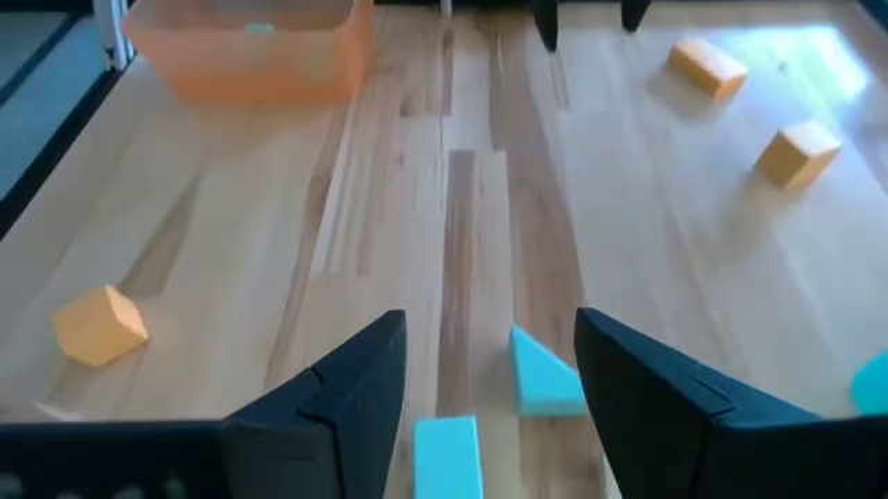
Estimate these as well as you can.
**Question:** hand lined up w/ the teal wedge at [544, 374] to within 5cm?
**Answer:** No.

**Question:** how do i move the hand so it points straight at the teal block at [447, 455], left/right and up/down
Tell me briefly.
**Answer:** 1.3cm left and 10.2cm down in the end effector's frame.

**Question:** Tell me the along-axis distance from the gripper's tips to the teal wedge at [544, 374]. Answer in a sentence.
**Answer:** It's 9.1cm.

